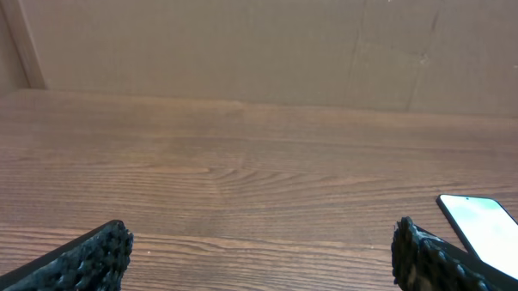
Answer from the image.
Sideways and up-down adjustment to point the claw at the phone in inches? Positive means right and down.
(10.1, 6.5)

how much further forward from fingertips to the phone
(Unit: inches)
6.1

